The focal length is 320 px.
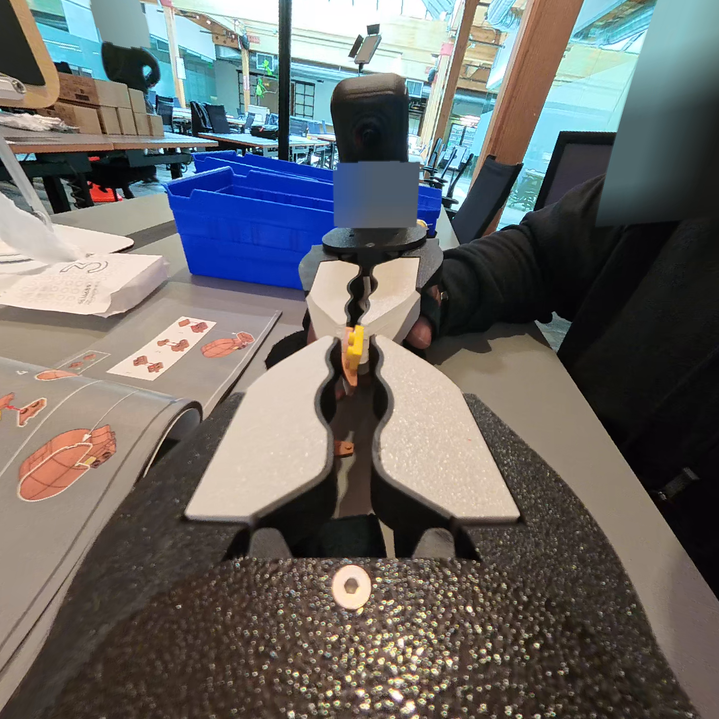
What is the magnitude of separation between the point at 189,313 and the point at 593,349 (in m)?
0.41

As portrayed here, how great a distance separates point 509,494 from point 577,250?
376 millimetres

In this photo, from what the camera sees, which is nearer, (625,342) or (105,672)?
(105,672)

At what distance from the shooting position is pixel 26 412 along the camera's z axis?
16.3cm

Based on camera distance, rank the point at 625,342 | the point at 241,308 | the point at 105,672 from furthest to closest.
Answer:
the point at 241,308 → the point at 625,342 → the point at 105,672

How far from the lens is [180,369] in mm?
261

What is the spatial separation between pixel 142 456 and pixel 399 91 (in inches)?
9.19

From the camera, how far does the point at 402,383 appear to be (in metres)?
0.10

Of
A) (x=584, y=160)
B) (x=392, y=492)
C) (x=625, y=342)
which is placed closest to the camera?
(x=392, y=492)

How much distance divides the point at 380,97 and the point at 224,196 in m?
0.23

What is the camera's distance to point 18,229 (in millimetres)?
324

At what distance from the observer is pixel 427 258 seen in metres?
0.20

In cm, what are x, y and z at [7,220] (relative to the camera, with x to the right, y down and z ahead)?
(-34.8, -13.7, 31.7)

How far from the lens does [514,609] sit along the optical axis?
0.05 metres

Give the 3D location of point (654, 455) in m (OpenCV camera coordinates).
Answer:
(0.219, 0.071, 0.242)

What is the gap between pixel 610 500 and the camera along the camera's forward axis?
0.22 metres

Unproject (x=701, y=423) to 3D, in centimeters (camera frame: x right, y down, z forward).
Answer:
(22.3, 4.2, 21.3)

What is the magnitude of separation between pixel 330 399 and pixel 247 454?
0.111 feet

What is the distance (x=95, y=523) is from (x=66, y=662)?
130 millimetres

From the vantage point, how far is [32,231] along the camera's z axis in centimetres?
32.7

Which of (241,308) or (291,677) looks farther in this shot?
(241,308)

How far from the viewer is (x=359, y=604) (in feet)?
0.16
